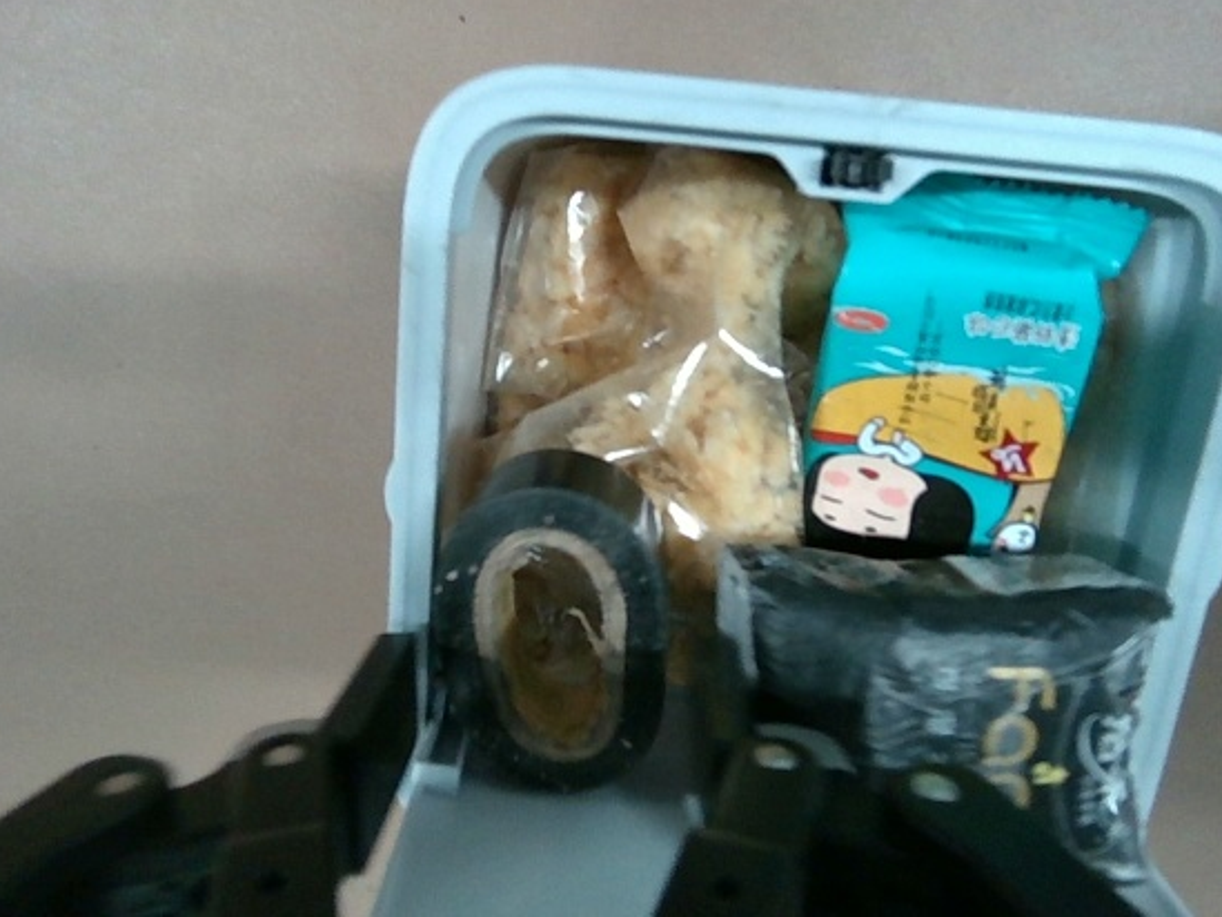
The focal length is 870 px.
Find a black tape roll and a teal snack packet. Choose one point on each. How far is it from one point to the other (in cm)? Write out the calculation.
Black tape roll: pixel (550, 593), depth ≈ 15.0 cm
Teal snack packet: pixel (967, 299), depth ≈ 15.5 cm
Offset across the image ≈ 9.1 cm
Depth offset = 15.5 − 15.0 = 0.5 cm
Straight-line distance = √(offset across the image² + depth offset²) = √(9.1² + 0.5²) = 9.1 cm
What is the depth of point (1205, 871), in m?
0.301
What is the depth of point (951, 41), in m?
0.251
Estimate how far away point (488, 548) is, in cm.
14.2
